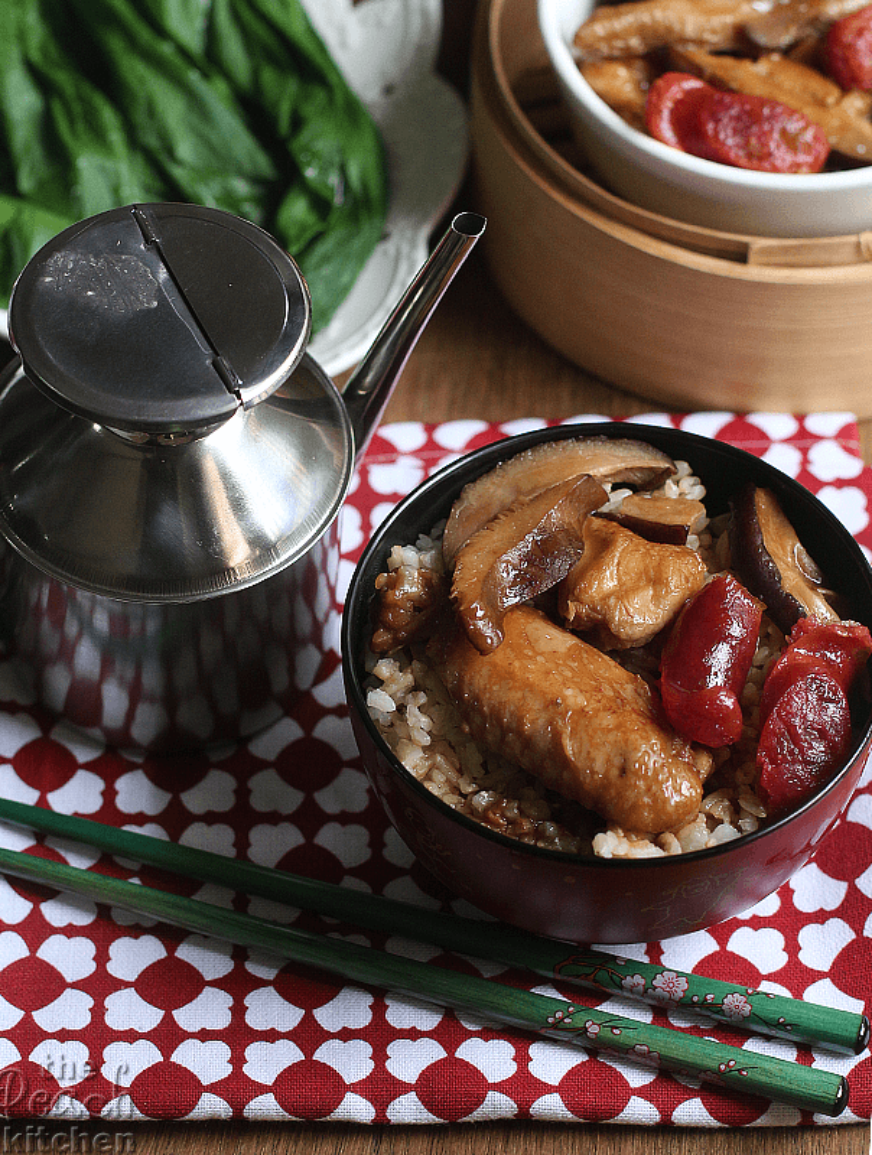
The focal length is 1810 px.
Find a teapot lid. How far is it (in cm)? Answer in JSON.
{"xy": [159, 316], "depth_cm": 37.8}
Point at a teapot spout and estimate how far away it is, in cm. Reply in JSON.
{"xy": [406, 328], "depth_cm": 42.8}
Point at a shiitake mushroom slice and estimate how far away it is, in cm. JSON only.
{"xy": [546, 475], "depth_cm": 41.5}
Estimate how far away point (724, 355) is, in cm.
50.8
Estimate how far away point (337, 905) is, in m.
0.415
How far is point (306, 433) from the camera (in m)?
0.413
